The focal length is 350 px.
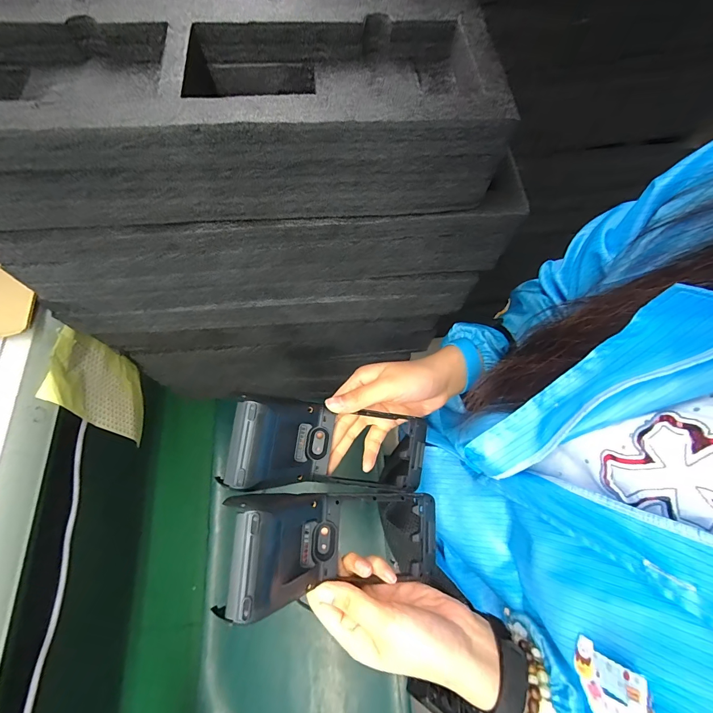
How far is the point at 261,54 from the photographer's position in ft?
0.88

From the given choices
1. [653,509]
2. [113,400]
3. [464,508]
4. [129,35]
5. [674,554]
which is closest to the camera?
[674,554]

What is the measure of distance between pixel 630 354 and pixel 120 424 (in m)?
0.53

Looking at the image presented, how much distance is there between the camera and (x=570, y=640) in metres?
0.24

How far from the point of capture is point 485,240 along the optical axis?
32.5cm

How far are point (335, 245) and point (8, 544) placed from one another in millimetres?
376

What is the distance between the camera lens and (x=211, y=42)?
260 mm

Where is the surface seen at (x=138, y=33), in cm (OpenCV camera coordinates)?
(-15.5, -23.0, 25.2)

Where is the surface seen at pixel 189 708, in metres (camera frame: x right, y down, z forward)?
(-0.278, 0.586, 0.589)

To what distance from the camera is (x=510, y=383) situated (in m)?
0.30

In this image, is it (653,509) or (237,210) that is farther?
(237,210)

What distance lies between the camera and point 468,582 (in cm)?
38.9

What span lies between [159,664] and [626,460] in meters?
0.79

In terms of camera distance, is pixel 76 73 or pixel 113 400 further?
pixel 113 400

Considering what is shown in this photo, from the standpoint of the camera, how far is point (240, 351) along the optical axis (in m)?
0.50

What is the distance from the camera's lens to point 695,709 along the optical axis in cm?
17.4

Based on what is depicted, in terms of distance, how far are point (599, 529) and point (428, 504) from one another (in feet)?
0.43

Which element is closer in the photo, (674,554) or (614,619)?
(674,554)

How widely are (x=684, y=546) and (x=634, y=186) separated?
0.86 meters

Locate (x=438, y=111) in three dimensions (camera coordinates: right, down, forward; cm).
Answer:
(5.1, -15.2, 21.9)

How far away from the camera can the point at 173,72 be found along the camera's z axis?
0.741ft

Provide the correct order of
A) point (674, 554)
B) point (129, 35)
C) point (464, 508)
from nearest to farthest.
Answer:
point (674, 554) < point (129, 35) < point (464, 508)

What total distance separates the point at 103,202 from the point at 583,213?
887mm
